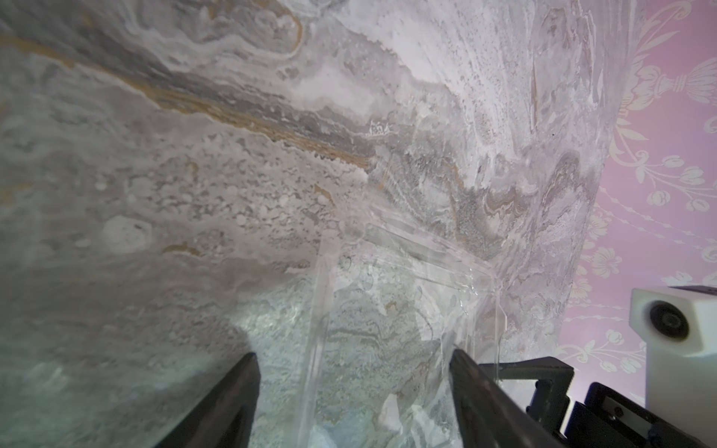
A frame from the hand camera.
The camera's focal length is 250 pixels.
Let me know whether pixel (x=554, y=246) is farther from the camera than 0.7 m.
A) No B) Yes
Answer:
A)
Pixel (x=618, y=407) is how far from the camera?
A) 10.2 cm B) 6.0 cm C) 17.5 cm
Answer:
C)
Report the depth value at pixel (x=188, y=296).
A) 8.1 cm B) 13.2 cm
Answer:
A)
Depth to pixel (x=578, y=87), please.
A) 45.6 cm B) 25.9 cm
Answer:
B)
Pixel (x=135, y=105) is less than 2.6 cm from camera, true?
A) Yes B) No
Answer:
B)
